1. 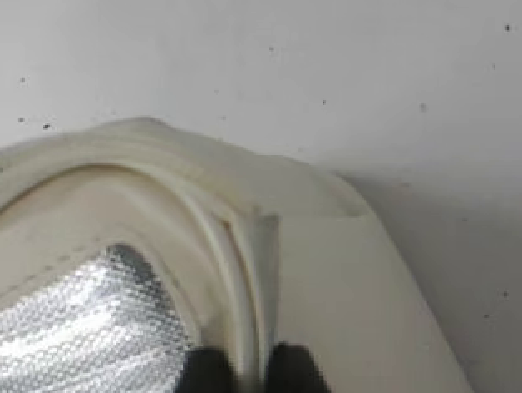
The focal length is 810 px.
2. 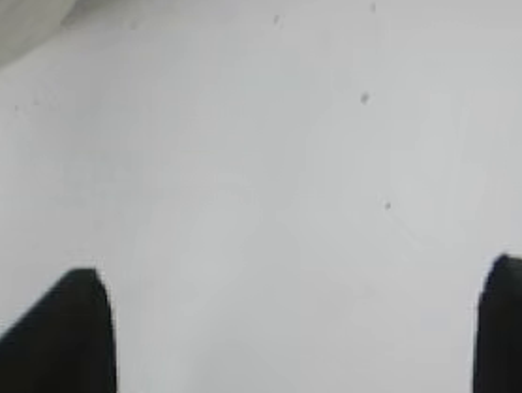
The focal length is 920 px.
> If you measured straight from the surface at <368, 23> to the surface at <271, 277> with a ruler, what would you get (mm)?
89
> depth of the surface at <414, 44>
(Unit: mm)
250
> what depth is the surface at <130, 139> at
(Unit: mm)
290
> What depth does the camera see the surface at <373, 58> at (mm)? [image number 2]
255
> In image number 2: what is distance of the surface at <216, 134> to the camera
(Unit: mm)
280
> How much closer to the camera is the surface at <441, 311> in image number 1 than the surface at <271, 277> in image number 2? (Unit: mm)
58
